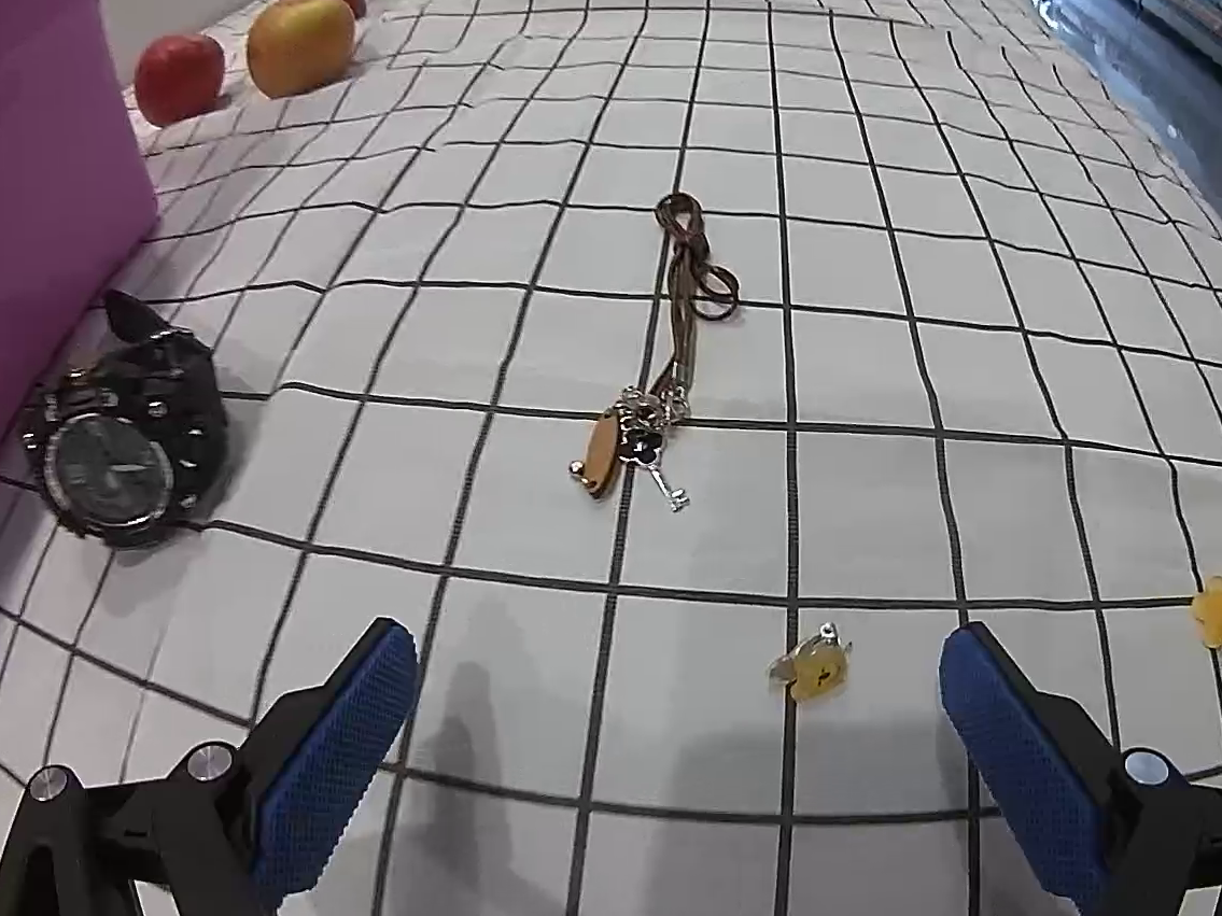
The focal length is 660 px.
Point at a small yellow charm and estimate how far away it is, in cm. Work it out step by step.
Location: (815, 666)
Opposite edges: (785, 690), (847, 644)
Apparent size = √((847 - 785)² + (690 - 644)²) = 77 px
Real size ≈ 1.6 cm
Depth = focal length × real size / apparent size = 660 × 1.6 / 77 = 13.7 cm
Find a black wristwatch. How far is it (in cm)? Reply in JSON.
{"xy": [126, 454], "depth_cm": 12.4}
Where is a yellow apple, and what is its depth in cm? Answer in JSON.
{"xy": [300, 42], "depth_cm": 28.4}
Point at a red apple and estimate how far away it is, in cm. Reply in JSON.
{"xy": [180, 78], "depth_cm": 29.1}
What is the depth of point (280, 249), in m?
0.216
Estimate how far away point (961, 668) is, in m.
0.102
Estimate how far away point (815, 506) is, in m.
0.152
